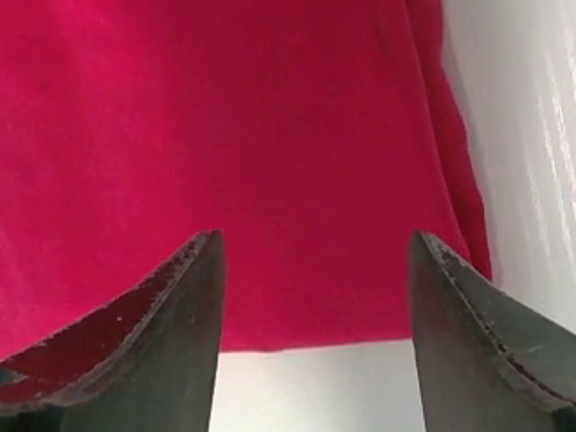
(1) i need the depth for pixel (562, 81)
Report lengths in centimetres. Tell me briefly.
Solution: I'd estimate 19.3 centimeters.
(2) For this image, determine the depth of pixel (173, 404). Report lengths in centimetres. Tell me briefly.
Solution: I'd estimate 9.9 centimeters.
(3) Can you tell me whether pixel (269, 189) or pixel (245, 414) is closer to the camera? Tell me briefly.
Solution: Pretty sure it's pixel (269, 189).
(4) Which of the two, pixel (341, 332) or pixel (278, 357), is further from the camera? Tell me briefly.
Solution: Pixel (278, 357), by depth.
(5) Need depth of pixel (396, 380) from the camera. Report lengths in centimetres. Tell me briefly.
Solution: That's 26.1 centimeters.
